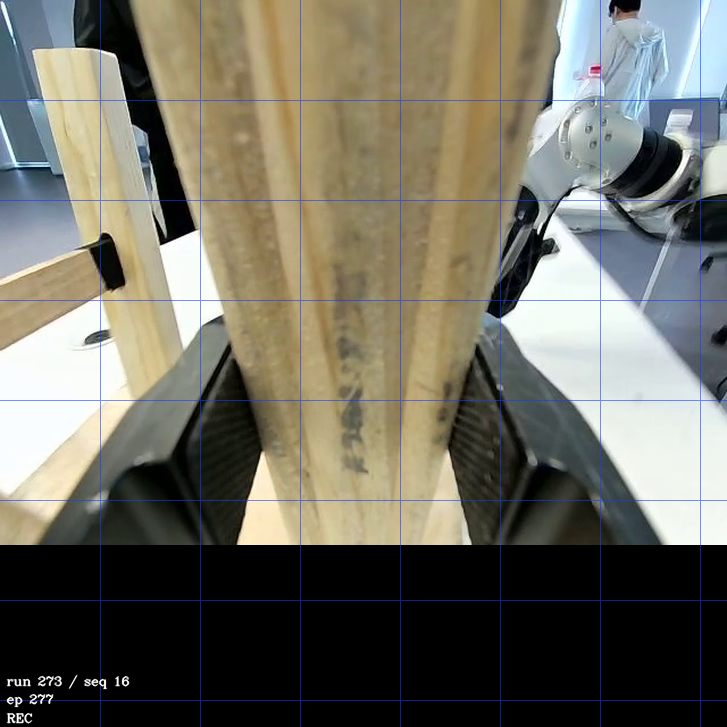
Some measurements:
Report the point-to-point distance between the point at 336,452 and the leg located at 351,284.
Between the point at 336,452 and the leg located at 351,284, the distance is 4.0 cm.
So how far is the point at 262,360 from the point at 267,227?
Straight-line distance, the point at 262,360 to the point at 267,227: 2.5 cm.
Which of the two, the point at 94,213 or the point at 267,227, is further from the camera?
Out of the point at 94,213 and the point at 267,227, the one further from the camera is the point at 94,213.
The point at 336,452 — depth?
Measured from the camera, the point at 336,452 is 7.2 cm away.
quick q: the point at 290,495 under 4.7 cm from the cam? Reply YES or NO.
NO
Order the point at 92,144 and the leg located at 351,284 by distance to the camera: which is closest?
Between the point at 92,144 and the leg located at 351,284, the lens is nearest to the leg located at 351,284.
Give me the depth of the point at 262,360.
The point at 262,360 is at a depth of 6.2 cm.
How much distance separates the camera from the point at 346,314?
The point at 346,314 appears at a camera distance of 5.5 cm.
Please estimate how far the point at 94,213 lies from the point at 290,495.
The distance of the point at 94,213 from the point at 290,495 is about 18.7 cm.
